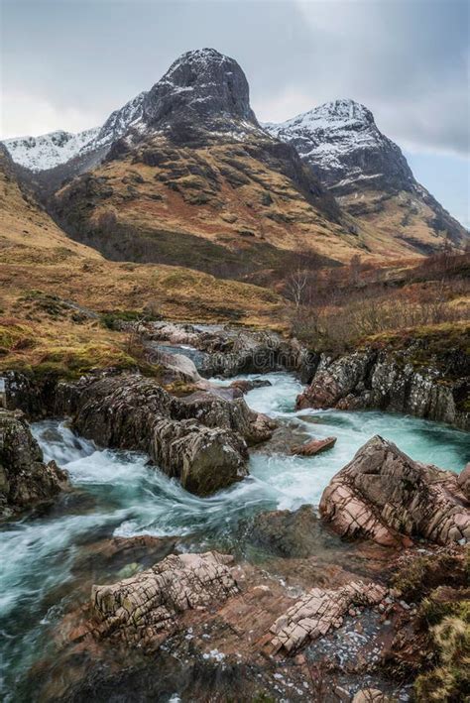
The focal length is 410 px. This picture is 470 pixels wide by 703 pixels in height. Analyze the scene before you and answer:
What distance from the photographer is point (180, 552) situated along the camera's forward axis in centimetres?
1043

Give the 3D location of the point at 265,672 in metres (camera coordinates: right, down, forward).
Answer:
(0.49, 5.22, 6.72)

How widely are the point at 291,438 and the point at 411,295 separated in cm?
3826

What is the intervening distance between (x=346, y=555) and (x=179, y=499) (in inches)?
224

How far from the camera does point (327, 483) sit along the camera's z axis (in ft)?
47.9

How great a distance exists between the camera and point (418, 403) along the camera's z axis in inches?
925

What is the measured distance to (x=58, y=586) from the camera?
9.38 meters

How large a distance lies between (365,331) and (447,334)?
8.52 metres

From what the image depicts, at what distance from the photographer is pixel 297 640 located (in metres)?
7.18

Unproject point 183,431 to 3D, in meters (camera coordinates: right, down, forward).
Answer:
(-1.86, 2.93, 15.09)

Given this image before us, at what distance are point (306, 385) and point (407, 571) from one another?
23.3 m

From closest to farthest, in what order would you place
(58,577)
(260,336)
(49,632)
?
(49,632) → (58,577) → (260,336)

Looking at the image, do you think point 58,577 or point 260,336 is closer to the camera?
point 58,577

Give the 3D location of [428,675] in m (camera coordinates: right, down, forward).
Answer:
(2.77, 4.63, 5.91)

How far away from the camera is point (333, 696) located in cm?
627

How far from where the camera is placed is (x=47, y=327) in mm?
32938

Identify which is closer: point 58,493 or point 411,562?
point 411,562

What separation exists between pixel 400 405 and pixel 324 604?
18286mm

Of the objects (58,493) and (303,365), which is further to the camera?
(303,365)

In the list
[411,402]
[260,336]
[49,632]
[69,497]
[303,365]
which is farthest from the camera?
[260,336]

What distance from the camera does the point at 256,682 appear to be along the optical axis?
655 cm

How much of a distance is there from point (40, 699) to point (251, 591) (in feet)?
13.4

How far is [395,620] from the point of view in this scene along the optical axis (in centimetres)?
766
